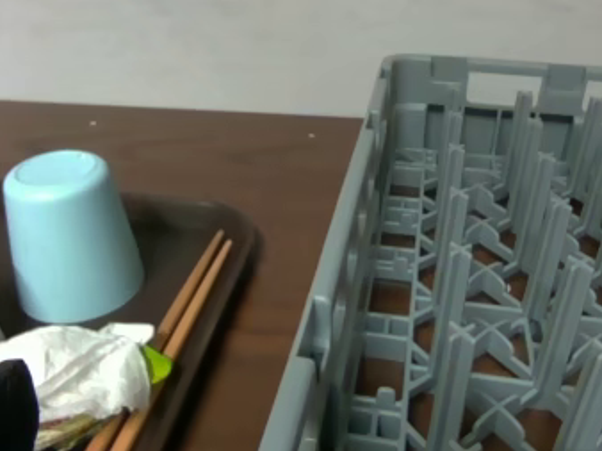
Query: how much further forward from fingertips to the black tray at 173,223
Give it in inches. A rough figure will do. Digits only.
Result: 12
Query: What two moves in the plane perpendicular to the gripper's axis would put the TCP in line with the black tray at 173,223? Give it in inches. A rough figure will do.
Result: 5 to the left, then 5 down
